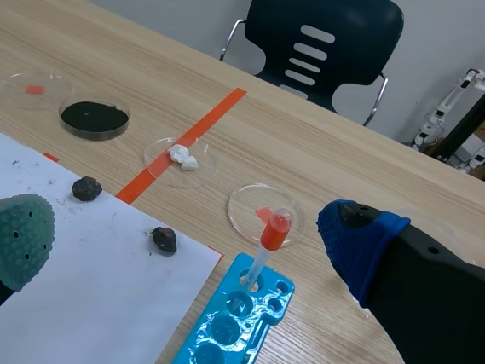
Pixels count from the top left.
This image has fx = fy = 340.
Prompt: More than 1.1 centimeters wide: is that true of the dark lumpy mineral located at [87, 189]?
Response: Yep

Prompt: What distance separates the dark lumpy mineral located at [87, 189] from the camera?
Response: 34.2 centimeters

